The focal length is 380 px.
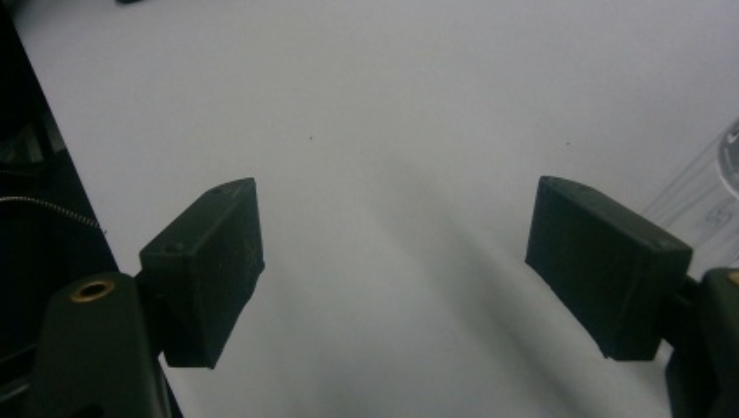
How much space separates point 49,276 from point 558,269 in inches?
9.76

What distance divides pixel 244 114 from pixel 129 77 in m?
0.097

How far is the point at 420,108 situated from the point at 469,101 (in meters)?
0.022

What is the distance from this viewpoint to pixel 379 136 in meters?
0.173

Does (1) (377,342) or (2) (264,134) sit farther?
(2) (264,134)

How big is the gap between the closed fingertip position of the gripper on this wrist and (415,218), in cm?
4.3

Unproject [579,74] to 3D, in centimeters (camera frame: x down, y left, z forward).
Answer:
(-5.7, -8.9, 15.8)

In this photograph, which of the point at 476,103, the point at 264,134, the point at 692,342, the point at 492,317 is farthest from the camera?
the point at 264,134

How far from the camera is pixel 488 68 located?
0.560 ft

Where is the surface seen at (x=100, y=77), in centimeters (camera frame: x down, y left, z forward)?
(-8.5, 17.4, 24.3)

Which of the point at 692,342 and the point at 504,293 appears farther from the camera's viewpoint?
the point at 504,293

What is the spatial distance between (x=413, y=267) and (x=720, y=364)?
99 millimetres

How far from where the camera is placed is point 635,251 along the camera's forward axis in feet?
0.225

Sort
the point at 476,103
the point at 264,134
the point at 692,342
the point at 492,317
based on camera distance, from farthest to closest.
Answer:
the point at 264,134 → the point at 476,103 → the point at 492,317 → the point at 692,342

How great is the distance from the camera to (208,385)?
15.2cm

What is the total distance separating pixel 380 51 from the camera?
0.625 feet

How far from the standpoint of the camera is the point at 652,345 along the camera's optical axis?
0.243 feet

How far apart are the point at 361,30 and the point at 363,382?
169 mm

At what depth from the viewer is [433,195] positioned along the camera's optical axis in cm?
15.6

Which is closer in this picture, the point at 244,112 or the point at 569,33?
the point at 569,33

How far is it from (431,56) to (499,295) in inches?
4.53

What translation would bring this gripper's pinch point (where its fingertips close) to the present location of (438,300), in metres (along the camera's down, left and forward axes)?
(0.028, -0.017, 0.028)

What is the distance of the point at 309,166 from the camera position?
17.7 centimetres

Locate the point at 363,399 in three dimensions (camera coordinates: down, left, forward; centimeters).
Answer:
(6.9, 0.2, 13.5)

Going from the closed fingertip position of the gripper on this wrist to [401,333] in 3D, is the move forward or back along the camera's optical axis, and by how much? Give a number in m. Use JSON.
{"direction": "forward", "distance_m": 0.028}

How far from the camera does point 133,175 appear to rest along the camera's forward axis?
20.5 cm

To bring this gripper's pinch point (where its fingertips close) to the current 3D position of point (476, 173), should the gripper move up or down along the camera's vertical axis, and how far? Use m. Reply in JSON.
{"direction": "up", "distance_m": 0.021}
